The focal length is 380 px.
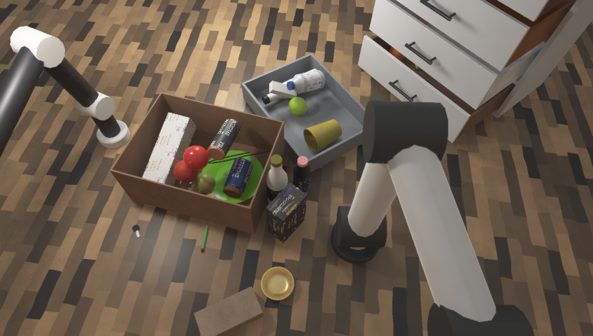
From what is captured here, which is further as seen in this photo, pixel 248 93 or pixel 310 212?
pixel 248 93

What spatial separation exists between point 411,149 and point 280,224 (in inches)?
19.05

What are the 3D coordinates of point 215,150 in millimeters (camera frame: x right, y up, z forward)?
(-226, 50, 1047)

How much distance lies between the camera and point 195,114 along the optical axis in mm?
1212

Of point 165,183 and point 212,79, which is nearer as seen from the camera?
point 165,183

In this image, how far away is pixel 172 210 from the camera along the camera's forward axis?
3.720 feet

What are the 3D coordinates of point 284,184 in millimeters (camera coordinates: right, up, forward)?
(-34, -45, 1042)

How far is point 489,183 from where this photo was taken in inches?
48.21

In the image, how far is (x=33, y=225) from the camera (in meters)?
1.106

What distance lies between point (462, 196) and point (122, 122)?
3.754 feet

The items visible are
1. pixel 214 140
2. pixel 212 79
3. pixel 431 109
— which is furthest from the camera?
pixel 212 79

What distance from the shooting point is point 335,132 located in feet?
4.043

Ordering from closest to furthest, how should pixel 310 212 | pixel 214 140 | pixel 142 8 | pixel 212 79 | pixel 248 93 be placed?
pixel 214 140 < pixel 310 212 < pixel 248 93 < pixel 212 79 < pixel 142 8

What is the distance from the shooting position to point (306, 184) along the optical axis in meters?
1.148

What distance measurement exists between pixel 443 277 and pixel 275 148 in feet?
2.083

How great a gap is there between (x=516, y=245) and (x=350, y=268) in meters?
0.501

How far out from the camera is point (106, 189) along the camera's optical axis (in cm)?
117.6

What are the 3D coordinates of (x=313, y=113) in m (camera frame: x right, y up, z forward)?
(0.062, 0.195, 1.358)

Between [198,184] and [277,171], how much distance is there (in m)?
0.265

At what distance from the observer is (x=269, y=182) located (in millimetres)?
1037

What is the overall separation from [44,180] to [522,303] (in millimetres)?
1453

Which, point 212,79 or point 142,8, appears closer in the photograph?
point 212,79

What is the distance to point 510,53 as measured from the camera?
98.2 cm
